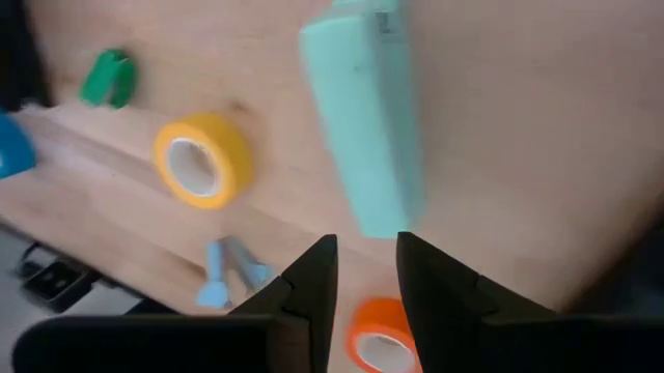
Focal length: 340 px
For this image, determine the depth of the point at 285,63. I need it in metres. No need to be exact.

About 0.19 metres from the camera.

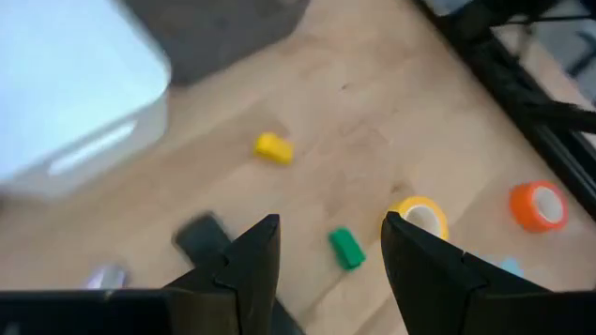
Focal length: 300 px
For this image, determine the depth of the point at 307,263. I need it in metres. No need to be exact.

About 0.28 metres from the camera.

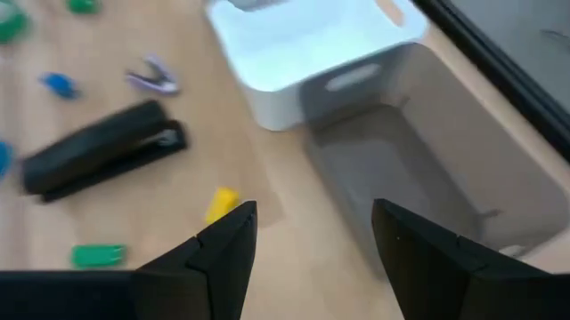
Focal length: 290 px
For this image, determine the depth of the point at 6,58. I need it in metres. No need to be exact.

About 0.37 metres from the camera.

